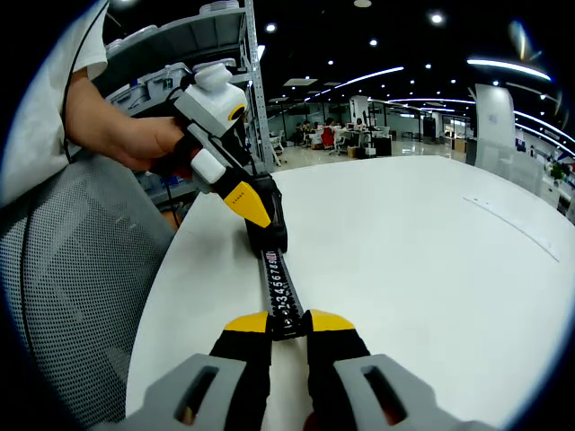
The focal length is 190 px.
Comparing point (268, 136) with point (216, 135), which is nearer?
point (216, 135)

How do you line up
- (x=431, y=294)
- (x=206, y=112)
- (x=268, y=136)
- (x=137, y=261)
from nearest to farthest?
(x=431, y=294) < (x=206, y=112) < (x=137, y=261) < (x=268, y=136)

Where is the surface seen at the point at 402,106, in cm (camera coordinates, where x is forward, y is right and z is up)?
(480.4, 383.5, 399.3)

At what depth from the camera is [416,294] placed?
13.6 centimetres

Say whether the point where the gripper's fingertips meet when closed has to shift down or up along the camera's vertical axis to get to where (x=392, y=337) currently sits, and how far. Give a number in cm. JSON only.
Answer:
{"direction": "down", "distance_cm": 2.4}

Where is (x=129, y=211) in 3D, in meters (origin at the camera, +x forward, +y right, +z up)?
(0.214, -0.247, 0.017)

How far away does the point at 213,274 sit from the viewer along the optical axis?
0.657 ft

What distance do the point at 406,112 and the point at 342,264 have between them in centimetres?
721.7

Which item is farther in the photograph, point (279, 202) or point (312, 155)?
point (312, 155)

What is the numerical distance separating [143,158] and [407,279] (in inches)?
12.33

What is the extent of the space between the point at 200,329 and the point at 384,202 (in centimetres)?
33.1

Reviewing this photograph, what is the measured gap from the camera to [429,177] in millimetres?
431

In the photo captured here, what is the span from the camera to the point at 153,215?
0.272m

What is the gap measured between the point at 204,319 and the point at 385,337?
0.503 feet

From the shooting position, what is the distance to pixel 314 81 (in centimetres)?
453.1

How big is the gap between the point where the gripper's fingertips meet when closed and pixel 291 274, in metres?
0.064

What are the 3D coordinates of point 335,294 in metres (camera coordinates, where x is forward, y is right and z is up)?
(0.157, 0.040, -0.065)

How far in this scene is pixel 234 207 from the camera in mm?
173

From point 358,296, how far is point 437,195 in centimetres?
33.0

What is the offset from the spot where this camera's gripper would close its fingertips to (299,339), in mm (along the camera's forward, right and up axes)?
(-4, 3, -25)

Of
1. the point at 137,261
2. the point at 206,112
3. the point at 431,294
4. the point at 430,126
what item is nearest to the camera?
the point at 431,294

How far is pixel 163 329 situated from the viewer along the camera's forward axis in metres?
0.129

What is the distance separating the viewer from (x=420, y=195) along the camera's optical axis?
32.4 centimetres

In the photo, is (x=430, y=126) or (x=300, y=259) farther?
(x=430, y=126)

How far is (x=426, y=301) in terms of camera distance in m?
0.126

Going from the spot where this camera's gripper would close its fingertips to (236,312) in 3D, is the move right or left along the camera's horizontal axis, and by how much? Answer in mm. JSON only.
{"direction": "left", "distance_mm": 52}

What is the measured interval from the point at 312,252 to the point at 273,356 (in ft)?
0.418
